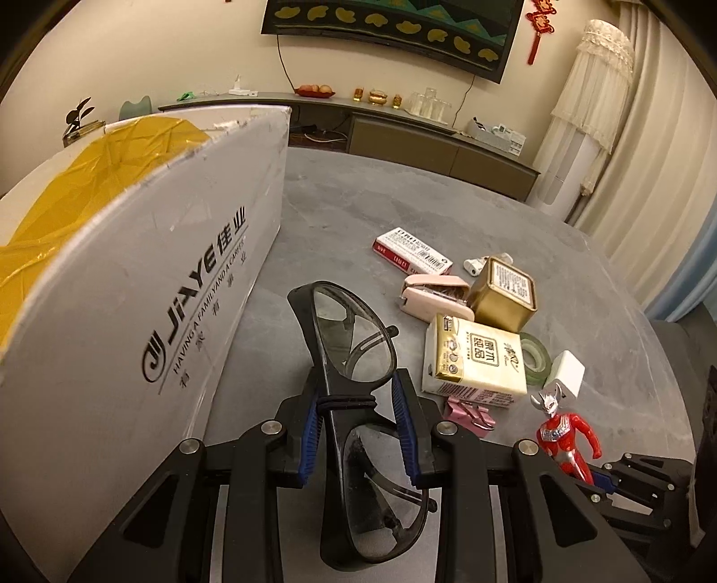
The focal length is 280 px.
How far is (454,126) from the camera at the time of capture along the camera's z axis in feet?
4.733

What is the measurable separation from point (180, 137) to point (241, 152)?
0.482 ft

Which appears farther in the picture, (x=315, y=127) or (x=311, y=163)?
(x=315, y=127)

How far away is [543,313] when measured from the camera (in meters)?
0.256

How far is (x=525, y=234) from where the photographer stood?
1.286 feet

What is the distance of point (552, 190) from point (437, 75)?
1.016 m

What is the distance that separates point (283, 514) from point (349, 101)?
1.664m

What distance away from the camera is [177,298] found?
0.086 meters

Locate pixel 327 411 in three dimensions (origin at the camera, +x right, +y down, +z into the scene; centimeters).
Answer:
(-1.1, 3.8, 9.4)

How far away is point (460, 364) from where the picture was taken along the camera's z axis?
0.159m

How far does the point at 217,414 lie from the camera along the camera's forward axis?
0.134 m

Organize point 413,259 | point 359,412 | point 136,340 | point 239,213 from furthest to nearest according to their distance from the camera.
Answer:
1. point 413,259
2. point 239,213
3. point 359,412
4. point 136,340

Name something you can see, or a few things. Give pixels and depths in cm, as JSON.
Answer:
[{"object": "white JIAYE cardboard box", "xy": [135, 314], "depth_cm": 6.1}]

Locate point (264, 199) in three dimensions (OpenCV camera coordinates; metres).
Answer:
(-0.064, -0.072, 0.172)

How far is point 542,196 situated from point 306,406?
1.918 m

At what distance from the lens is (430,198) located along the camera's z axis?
1.271 ft

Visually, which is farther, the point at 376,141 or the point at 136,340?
the point at 376,141

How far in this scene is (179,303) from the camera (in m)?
0.088
